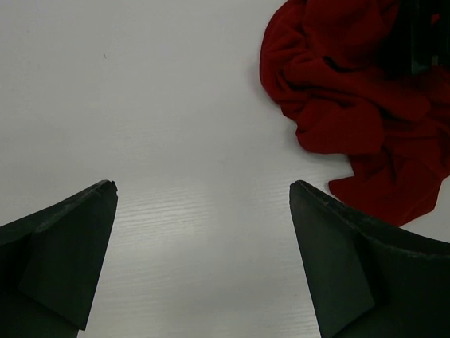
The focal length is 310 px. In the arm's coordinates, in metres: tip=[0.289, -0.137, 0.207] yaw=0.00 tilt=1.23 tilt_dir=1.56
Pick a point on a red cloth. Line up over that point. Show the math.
Red cloth: at (400, 130)
Where the gripper would land: (205, 227)
Error right in the image ≈ 0.218 m
Error up in the image ≈ 0.102 m
Image right, in the arm's axes = (cos(yaw), sin(yaw)) = (cos(0.00), sin(0.00)) = (1.000, 0.000)
Image up, in the arm's axes = (-sin(yaw), cos(yaw)) = (0.000, 1.000)
Move = error right × image right + error up × image up = 0.218 × (1.000, 0.000) + 0.102 × (0.000, 1.000) = (0.218, 0.102) m
Target = tip + move = (0.289, -0.137) + (0.218, 0.102) = (0.507, -0.035) m
Length of the move = √(0.218² + 0.102²) = 0.241 m
Lined up before the move (within 0.02 m)? 0.241 ≥ 0.02, so no
